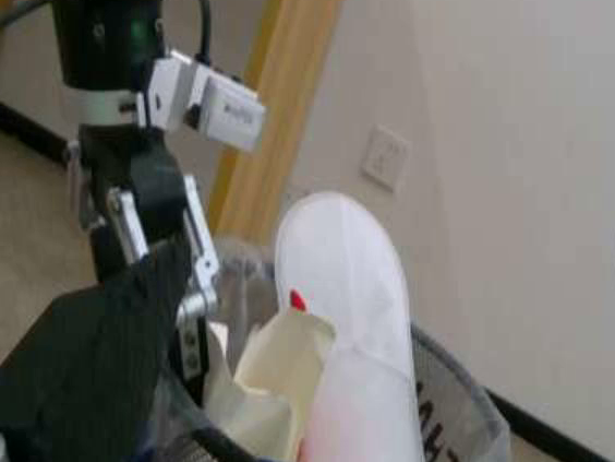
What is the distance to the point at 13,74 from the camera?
139.5 centimetres

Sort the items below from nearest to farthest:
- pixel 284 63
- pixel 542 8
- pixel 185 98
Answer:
1. pixel 185 98
2. pixel 284 63
3. pixel 542 8

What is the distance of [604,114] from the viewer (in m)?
1.125

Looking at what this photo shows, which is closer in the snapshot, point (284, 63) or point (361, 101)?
point (284, 63)

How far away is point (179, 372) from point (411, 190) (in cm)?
100.5

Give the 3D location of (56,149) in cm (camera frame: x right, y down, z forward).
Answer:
(-60.6, -14.7, 137.7)

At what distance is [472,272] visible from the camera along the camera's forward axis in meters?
1.212

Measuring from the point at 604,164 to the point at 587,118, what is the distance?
0.088 meters

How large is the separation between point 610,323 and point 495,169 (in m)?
0.382

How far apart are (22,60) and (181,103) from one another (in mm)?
1292

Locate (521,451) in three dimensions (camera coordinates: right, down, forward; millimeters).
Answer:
(488, 377, 1147)

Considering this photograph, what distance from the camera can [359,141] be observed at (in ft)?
4.051

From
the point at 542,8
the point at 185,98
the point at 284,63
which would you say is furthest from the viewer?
the point at 542,8

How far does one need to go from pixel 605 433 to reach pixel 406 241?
1.925ft

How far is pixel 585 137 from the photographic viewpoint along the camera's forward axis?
1138 millimetres

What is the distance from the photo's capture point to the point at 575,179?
1.151m

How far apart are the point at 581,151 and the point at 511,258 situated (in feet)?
0.781

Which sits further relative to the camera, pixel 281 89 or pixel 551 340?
pixel 551 340

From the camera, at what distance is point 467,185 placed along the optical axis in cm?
119.9

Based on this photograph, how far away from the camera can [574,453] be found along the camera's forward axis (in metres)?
1.188

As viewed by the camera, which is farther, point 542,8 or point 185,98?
point 542,8

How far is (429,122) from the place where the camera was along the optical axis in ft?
3.944

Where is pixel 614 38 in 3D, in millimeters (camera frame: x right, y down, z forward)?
(672, -316, 1103)
